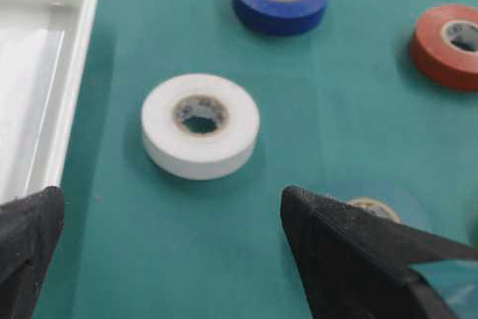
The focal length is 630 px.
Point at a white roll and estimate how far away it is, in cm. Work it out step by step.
Position in the image: (199, 116)
Endpoints: (143, 127), (259, 127)
Size in pixels = 259 - 143 = 116 px
Real size: about 7.4 cm
Distance = focal length * real size / size in pixels = 630 * 7.4 / 116 = 40.2 cm
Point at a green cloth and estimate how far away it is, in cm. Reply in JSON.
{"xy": [172, 288], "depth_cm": 35.1}
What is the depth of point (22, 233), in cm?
13.3
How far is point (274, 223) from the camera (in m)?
0.380
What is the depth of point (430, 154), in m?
0.416
